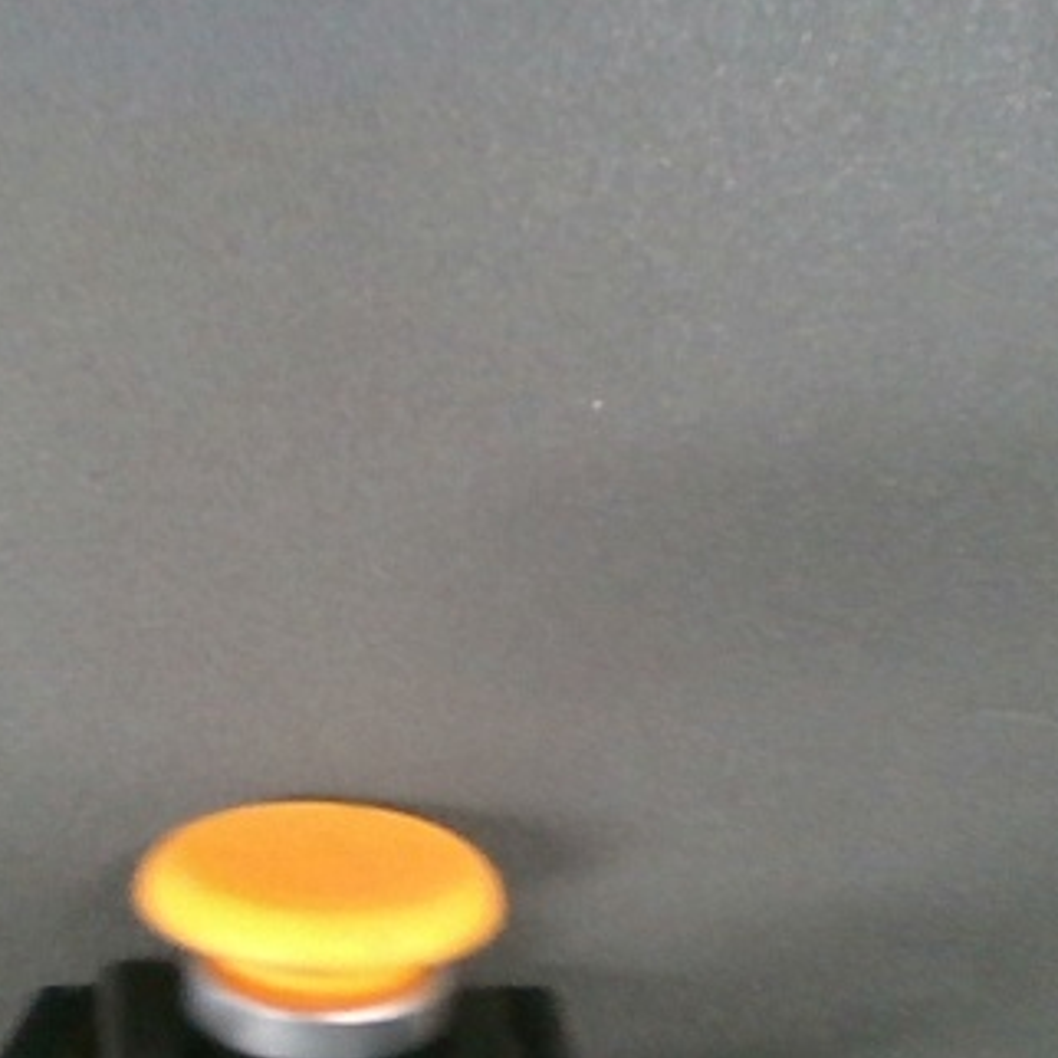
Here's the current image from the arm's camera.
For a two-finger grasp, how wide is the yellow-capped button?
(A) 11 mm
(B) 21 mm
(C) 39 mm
(C) 39 mm
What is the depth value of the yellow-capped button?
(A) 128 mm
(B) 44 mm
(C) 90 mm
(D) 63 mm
(A) 128 mm
